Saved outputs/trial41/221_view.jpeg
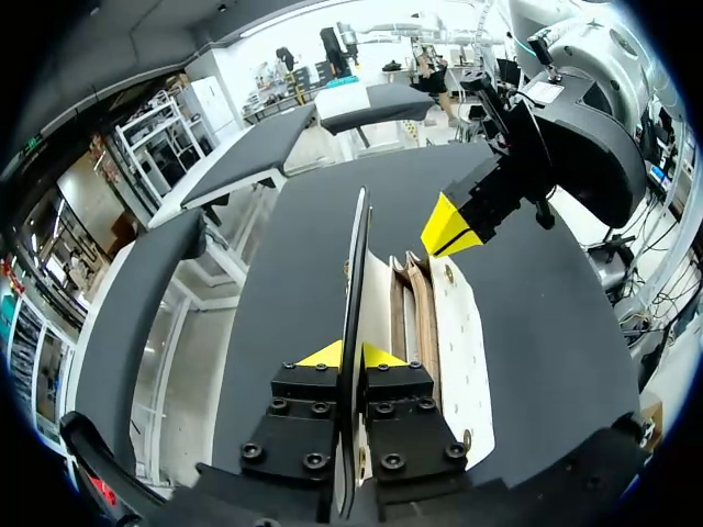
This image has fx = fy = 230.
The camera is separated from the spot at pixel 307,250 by 0.5 metres.
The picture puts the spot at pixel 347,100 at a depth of 1.2 metres.
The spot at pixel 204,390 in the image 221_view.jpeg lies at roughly 1.1 metres from the camera.
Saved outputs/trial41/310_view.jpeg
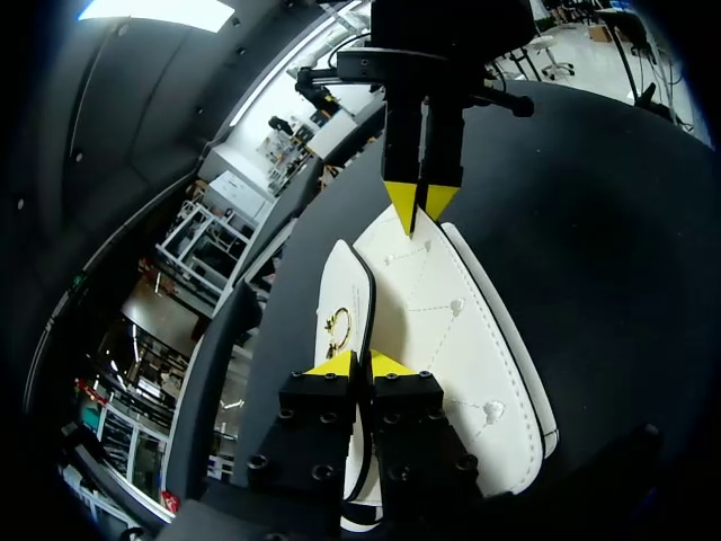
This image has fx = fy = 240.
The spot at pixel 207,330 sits 1.3 metres from the camera.
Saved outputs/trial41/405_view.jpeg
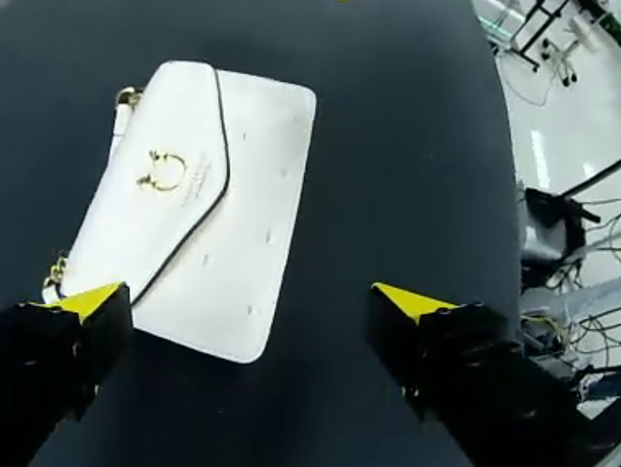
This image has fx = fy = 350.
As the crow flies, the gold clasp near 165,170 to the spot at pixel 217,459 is 0.2 metres.
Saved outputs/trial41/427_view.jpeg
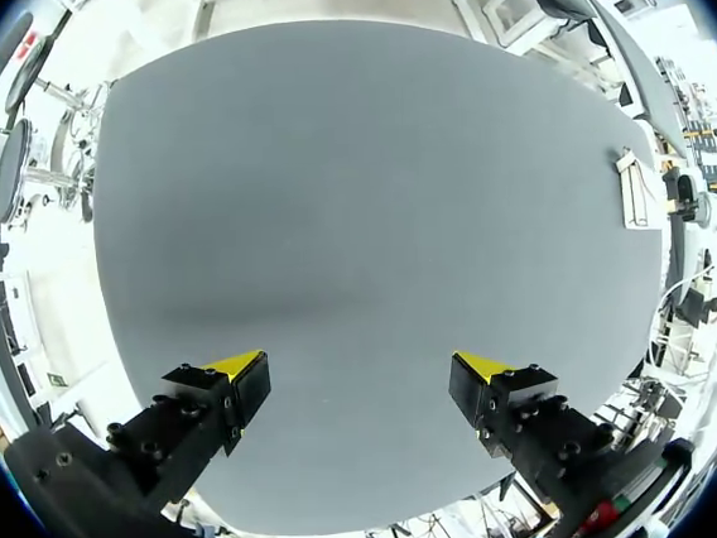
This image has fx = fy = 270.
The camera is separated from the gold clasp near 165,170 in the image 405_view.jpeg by 0.2 metres.
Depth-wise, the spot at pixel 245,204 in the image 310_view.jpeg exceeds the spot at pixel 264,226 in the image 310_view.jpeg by 2.9 metres.
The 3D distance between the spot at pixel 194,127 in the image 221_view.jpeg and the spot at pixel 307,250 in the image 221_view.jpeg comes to 4.7 metres.
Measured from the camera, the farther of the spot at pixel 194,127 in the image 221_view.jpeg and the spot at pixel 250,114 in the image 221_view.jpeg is the spot at pixel 250,114 in the image 221_view.jpeg.
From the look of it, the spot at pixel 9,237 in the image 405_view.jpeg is 0.2 metres from the camera.
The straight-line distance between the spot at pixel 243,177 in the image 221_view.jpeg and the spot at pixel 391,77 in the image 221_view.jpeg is 4.4 metres.
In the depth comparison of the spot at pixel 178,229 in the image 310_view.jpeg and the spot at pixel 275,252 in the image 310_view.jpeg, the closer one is the spot at pixel 275,252 in the image 310_view.jpeg.
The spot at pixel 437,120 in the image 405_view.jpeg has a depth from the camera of 0.4 metres.
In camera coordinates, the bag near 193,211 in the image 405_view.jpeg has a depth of 0.2 metres.
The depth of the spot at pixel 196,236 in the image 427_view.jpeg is 0.2 metres.
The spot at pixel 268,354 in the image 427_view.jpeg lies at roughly 0.2 metres from the camera.
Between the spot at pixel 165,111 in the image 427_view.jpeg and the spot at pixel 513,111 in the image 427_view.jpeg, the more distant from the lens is the spot at pixel 513,111 in the image 427_view.jpeg.
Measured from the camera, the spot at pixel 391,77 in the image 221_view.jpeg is 3.6 metres away.
